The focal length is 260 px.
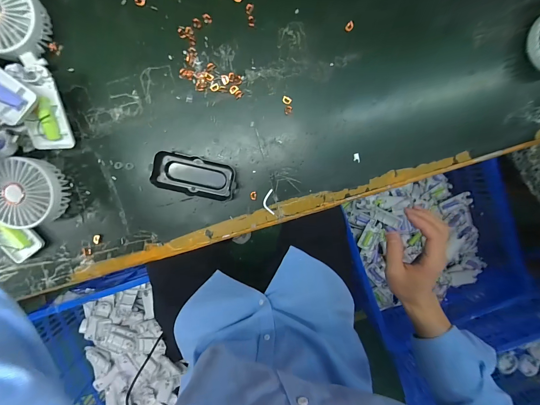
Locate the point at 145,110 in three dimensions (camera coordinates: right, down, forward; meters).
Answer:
(-0.168, -0.124, 0.351)

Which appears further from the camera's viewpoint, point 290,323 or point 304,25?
point 290,323

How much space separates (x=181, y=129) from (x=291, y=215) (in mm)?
197

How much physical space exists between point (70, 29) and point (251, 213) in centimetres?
33.1

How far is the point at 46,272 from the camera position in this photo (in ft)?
1.211

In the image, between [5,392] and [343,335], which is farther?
[343,335]

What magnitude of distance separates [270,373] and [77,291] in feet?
2.219

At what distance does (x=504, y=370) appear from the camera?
1.127 meters

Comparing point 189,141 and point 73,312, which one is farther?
point 73,312

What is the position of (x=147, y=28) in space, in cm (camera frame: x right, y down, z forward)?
(-15.8, -22.6, 33.6)

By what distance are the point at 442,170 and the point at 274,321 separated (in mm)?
380

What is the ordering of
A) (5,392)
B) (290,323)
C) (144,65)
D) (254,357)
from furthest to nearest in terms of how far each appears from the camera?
(290,323) → (254,357) → (144,65) → (5,392)

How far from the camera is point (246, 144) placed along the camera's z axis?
0.366 metres

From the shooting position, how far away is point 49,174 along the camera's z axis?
318 mm

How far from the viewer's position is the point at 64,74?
0.338 meters

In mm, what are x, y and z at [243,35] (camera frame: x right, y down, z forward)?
(-36, -221, 346)

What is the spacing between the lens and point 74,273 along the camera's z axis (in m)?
0.374

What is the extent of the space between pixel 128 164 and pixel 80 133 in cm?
7.3

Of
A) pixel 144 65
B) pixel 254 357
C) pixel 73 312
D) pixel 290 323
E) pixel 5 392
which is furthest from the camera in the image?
pixel 73 312

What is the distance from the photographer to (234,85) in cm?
34.9

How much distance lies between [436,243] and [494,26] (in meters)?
0.315

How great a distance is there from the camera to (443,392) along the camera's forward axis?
0.369 m

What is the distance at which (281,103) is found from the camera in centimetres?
36.0
